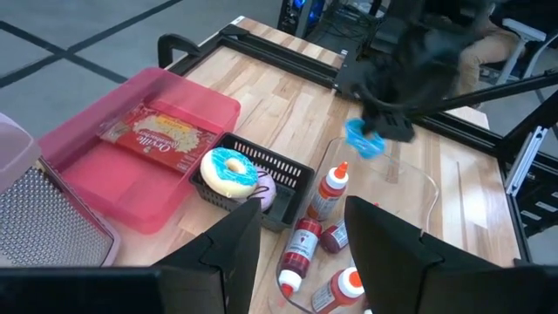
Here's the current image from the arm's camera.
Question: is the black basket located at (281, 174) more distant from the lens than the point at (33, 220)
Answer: yes

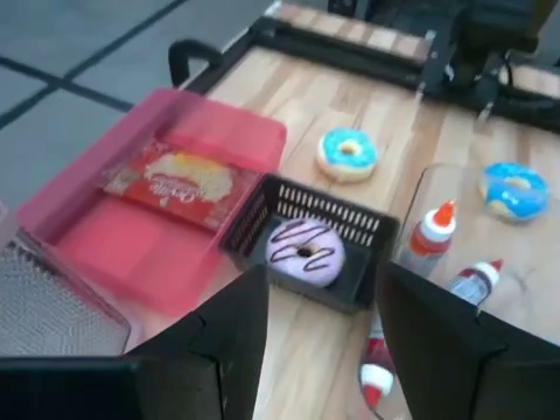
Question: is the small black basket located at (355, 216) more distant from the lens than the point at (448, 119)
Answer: no

